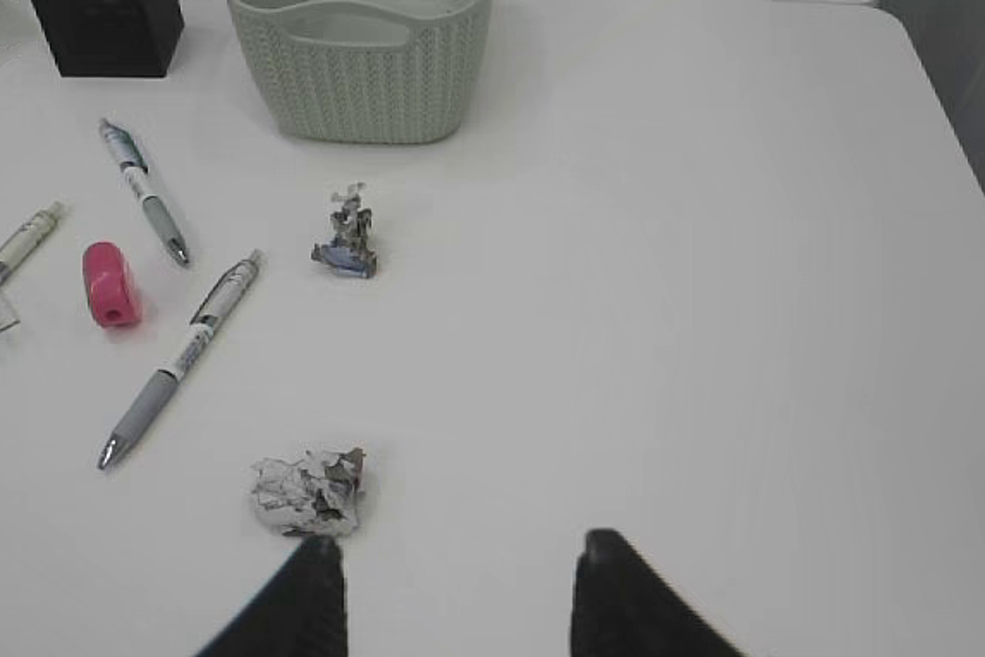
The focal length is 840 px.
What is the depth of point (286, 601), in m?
0.10
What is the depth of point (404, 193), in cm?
51.3
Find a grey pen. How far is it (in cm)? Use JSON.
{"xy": [232, 284], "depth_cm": 45.1}
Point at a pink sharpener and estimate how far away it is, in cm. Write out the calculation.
Position in the image: (110, 291)
Endpoints: (99, 244), (119, 325)
Span in pixels = √((119 − 99)² + (325 − 244)²) = 83 px
Actual span ≈ 4.2 cm
Distance = focal length × actual span / span in pixels = 840 × 4.2 / 83 = 42.5 cm
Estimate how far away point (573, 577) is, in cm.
36.1
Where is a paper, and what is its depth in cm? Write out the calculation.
Position in the image: (306, 497)
Endpoints: (251, 492), (358, 492)
Span in pixels = 358 − 251 = 107 px
Actual span ≈ 4.5 cm
Distance = focal length × actual span / span in pixels = 840 × 4.5 / 107 = 35.3 cm
